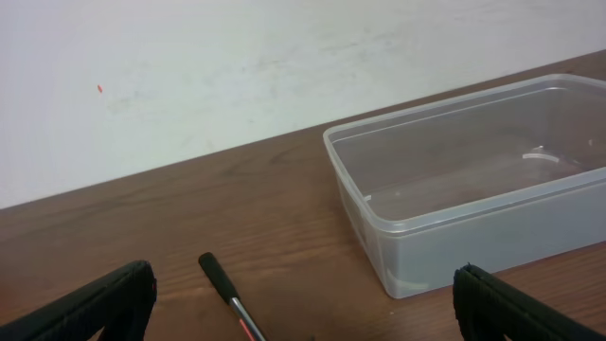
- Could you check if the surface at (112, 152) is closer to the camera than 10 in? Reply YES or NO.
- NO.
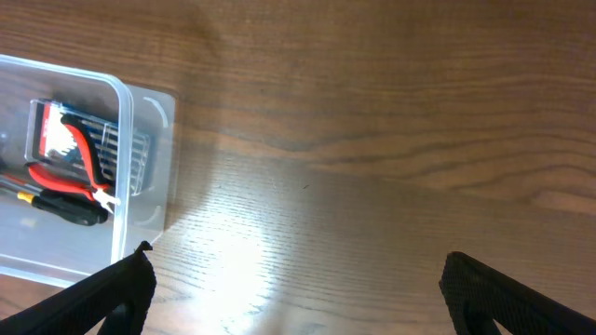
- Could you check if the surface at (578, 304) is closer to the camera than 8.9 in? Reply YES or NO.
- NO.
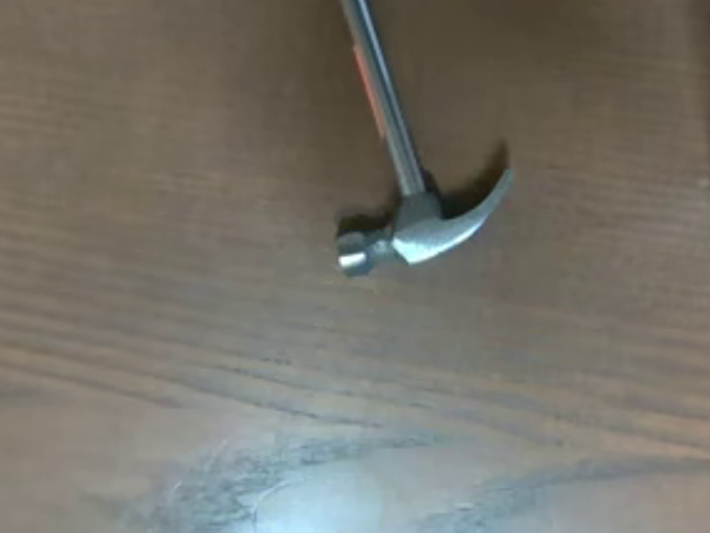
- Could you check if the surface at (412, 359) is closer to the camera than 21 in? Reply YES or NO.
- YES.
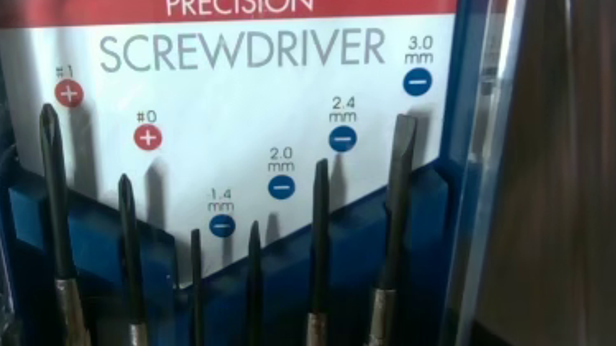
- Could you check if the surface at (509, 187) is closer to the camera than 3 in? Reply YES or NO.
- NO.
